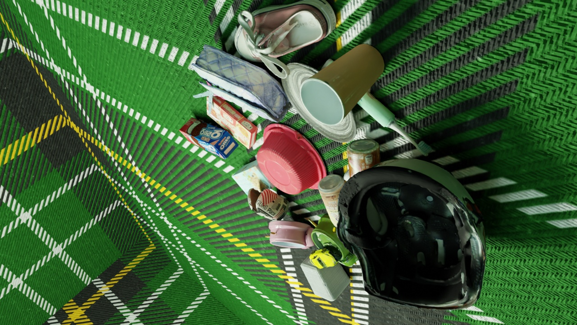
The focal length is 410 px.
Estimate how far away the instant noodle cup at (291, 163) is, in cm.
95.5
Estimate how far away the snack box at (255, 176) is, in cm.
111.7
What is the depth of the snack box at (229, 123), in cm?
103.9
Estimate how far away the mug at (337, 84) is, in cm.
60.9
